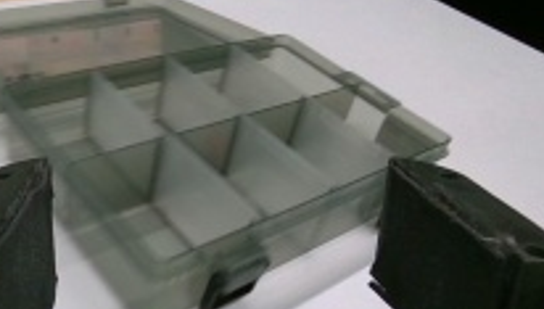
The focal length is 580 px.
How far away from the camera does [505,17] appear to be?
3.296 ft

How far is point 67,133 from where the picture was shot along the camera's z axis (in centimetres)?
30.0

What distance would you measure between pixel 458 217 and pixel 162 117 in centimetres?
26.6

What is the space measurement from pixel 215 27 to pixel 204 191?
8.62 inches

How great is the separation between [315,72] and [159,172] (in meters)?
0.146

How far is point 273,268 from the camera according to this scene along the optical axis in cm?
26.4

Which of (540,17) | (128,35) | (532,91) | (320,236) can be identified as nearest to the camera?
(320,236)

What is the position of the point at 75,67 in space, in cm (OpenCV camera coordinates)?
(-12.4, -5.5, 35.2)

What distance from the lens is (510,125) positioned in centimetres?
46.0

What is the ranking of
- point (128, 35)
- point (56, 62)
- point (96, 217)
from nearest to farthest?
point (96, 217) < point (56, 62) < point (128, 35)

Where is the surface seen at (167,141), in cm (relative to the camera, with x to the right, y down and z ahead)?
(-4.7, -0.6, 25.2)

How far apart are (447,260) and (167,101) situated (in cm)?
25.9

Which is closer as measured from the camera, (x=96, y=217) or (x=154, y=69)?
(x=96, y=217)

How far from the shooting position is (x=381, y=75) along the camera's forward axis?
1.550ft

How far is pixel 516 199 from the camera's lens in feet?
1.231

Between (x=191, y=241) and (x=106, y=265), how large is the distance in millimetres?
43

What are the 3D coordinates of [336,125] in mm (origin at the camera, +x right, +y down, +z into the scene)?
(32, -15, 310)

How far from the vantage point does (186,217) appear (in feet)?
0.843

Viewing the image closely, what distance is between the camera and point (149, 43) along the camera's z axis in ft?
1.317

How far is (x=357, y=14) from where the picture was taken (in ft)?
1.892

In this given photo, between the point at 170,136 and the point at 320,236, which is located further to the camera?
the point at 320,236

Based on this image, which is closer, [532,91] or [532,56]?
[532,91]
